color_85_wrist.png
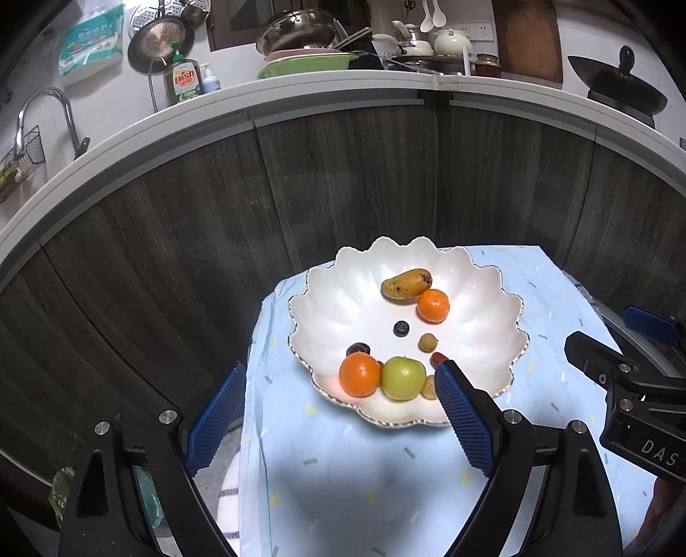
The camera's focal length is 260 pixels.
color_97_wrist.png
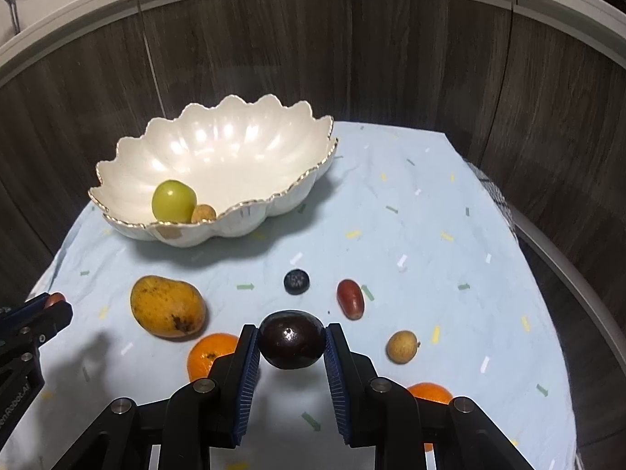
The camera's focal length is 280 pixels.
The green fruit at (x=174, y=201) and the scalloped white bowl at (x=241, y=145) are 17 centimeters apart.
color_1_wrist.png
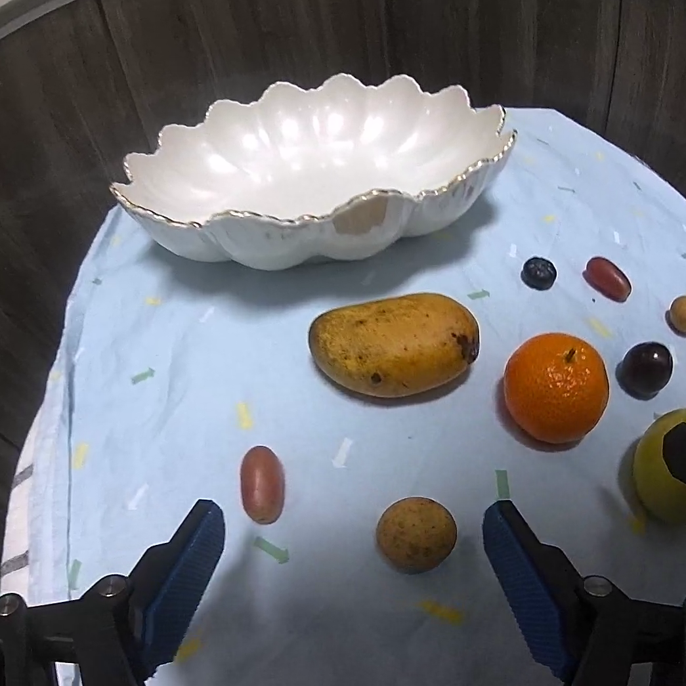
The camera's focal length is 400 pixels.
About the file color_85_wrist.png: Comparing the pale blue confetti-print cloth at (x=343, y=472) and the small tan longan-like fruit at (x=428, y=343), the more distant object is the small tan longan-like fruit.
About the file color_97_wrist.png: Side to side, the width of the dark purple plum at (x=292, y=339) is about 3 centimeters.
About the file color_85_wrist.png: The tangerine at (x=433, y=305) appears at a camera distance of 32 centimeters.
